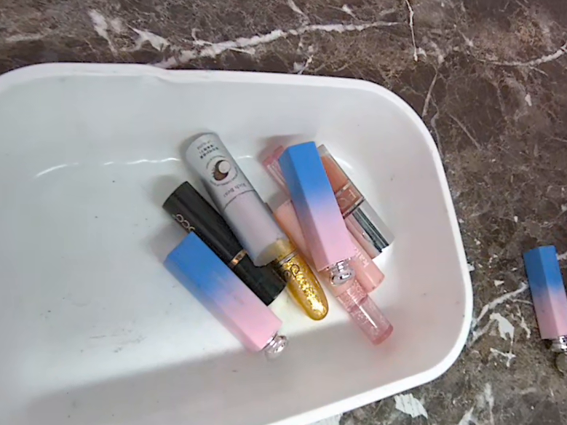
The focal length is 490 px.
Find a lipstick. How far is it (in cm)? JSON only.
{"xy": [204, 275], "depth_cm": 26.2}
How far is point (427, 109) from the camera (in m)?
0.397
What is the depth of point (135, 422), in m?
0.247
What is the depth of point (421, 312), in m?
0.313
